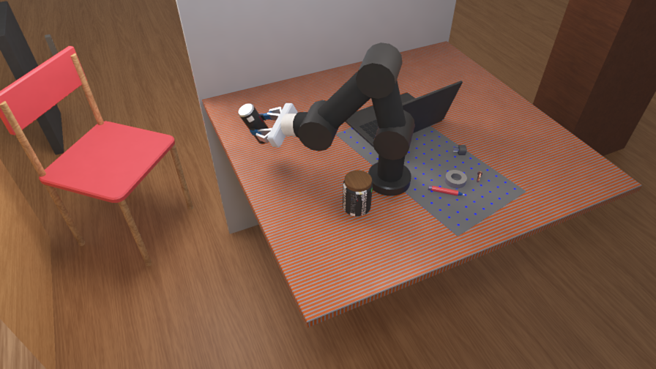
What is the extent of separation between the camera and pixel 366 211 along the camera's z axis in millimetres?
1366

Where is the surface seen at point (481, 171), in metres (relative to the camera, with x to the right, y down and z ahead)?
(0.483, -0.040, 1.487)

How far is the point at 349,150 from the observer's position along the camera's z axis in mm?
1590

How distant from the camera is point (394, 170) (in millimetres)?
1393

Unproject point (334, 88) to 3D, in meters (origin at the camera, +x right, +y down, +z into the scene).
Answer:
(0.027, -0.380, 1.867)

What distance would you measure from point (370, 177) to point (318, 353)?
36.26 inches

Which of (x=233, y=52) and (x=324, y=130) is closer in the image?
(x=324, y=130)

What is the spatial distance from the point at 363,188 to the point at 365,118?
1.563 ft

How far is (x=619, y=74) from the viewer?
229.3 centimetres

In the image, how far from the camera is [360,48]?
1.975 m

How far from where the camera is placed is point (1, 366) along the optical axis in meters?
1.333

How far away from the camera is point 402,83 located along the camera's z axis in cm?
188.9

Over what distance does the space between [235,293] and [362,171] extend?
105.8 cm

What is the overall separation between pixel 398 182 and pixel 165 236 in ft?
4.596

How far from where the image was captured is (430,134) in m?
1.650

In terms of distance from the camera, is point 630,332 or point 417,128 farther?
point 630,332

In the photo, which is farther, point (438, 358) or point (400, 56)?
point (438, 358)

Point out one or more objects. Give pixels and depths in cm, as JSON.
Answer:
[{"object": "marker", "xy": [444, 190], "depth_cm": 142.8}, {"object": "can", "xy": [252, 118], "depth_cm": 141.8}, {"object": "jar", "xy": [357, 192], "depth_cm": 130.4}]
